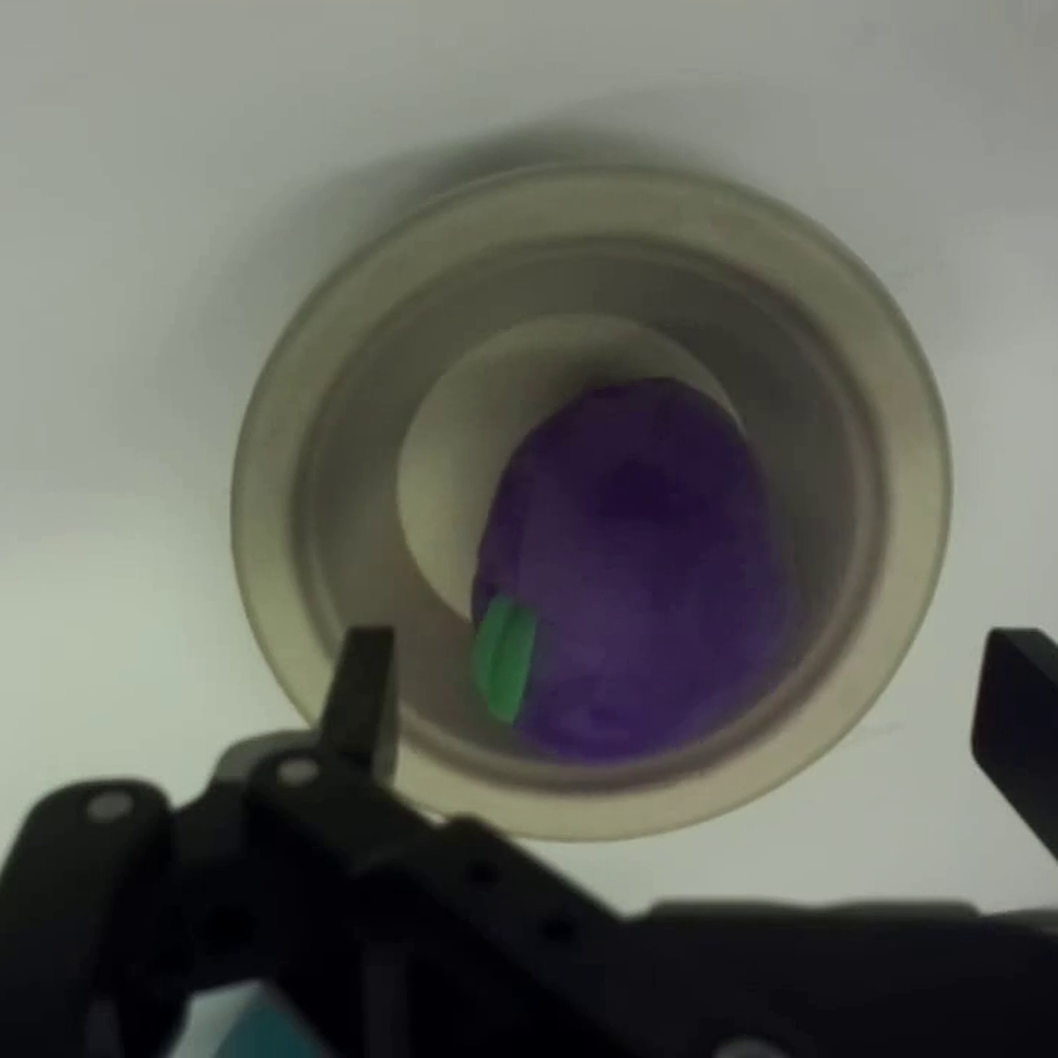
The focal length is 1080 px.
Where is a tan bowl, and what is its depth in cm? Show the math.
Pixel: (911, 501)
Endpoints: (232, 502), (949, 502)
Size in pixels = 949 - 232 = 717 px
Physical size ≈ 16.0 cm
Distance from the camera = focal length × physical size / size in pixels = 1080 × 16.0 / 717 = 24.1 cm
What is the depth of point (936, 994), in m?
0.09
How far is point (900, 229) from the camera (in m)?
0.25
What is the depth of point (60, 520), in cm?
27.6
